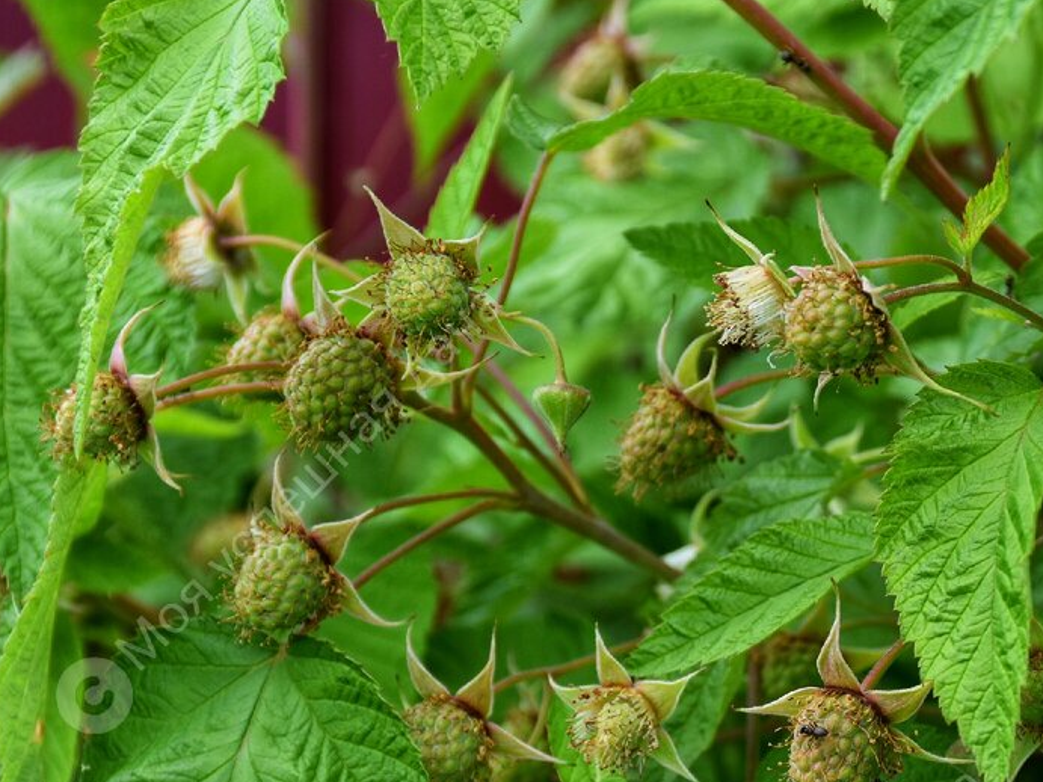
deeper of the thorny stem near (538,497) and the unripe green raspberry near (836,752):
The thorny stem.
